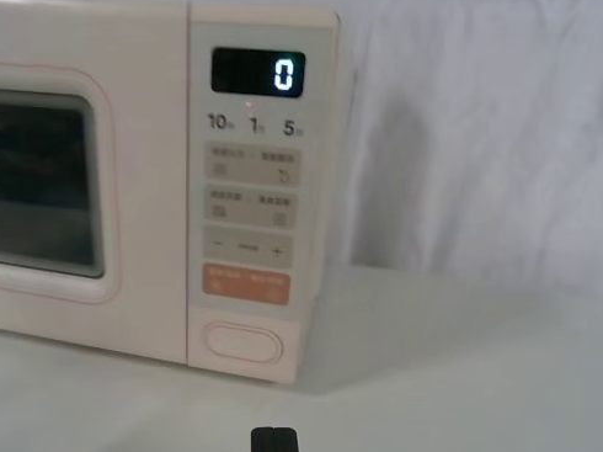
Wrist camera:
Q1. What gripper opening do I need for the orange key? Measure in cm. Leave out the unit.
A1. 2.2

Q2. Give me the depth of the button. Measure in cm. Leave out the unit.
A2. 34.0

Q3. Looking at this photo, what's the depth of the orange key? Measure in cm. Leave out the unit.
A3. 31.9

